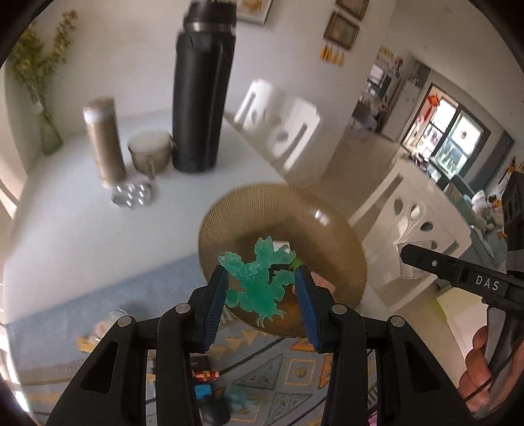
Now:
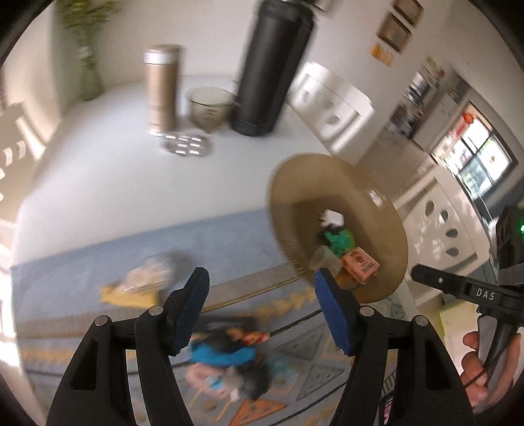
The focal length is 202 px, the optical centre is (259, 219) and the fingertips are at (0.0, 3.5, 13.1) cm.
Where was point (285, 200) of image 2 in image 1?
[227, 237]
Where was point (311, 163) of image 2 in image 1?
[248, 196]
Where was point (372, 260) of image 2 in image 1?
[327, 283]
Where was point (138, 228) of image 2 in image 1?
[98, 283]
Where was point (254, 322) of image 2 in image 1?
[208, 360]
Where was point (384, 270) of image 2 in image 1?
[340, 292]
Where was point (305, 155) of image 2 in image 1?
[239, 190]
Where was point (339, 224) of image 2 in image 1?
[285, 252]
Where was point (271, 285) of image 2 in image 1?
[220, 325]
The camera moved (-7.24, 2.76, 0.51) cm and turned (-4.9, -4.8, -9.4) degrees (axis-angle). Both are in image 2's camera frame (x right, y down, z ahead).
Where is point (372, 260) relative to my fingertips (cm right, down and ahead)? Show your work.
Same point in image 1: (327, 283)
Lens distortion: too large to triangulate
Estimated depth ≈ 29.7 cm
Right of the camera ≈ 19.1 cm
Down from the camera ≈ 7.0 cm
Offset = (right, down, depth) − fingertips = (19.1, 7.0, 29.7) − (0.0, 3.5, 13.1) = (19.1, 3.5, 16.6) cm
If I closed now, would that point be between the fingertips? no
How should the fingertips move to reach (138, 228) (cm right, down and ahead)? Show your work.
Same point in image 1: (98, 283)
Lens distortion: too large to triangulate
Estimated depth ≈ 26.0 cm
Right of the camera ≈ -17.9 cm
Down from the camera ≈ 1.4 cm
Offset = (right, down, depth) − fingertips = (-17.9, 1.4, 26.0) − (0.0, 3.5, 13.1) = (-17.9, -2.1, 12.9) cm
If I closed now, would that point be between the fingertips? no
